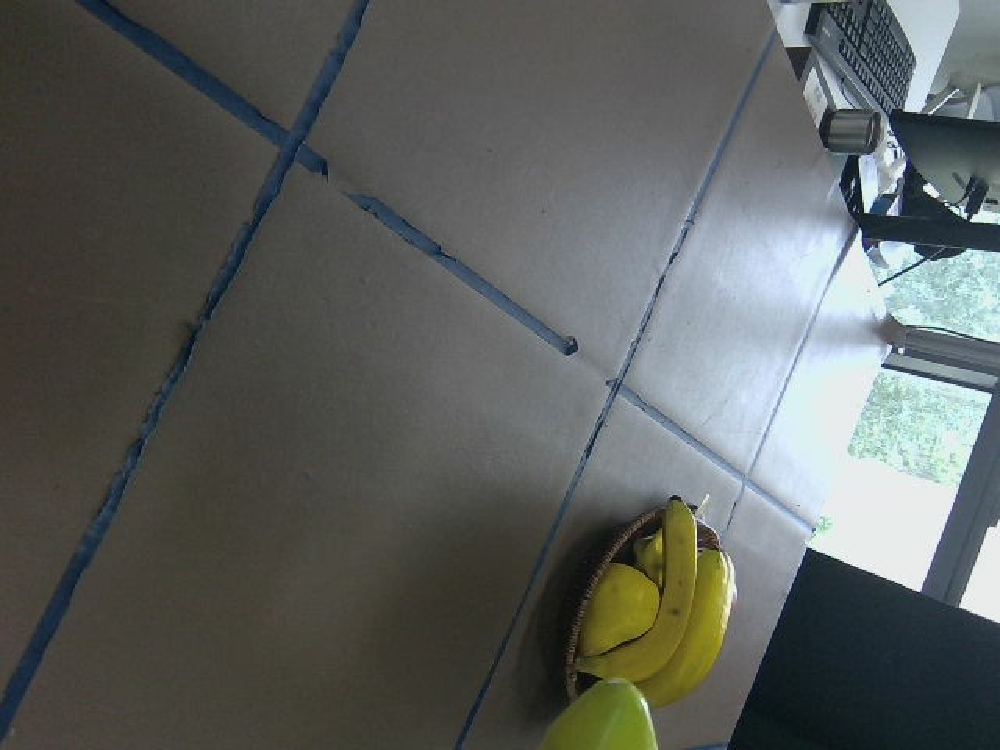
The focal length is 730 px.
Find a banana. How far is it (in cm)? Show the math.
Position in the image: (696, 655)
Opposite edges: (661, 705), (730, 559)
Size in the image = √((730 - 661)² + (705 - 559)²) = 161 px
Physical size ≈ 16.6 cm
Depth = focal length · physical size / size in the image = 730 · 16.6 / 161 = 75.3 cm
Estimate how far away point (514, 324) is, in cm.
55.4
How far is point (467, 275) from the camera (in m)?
0.505
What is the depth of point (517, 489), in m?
0.613
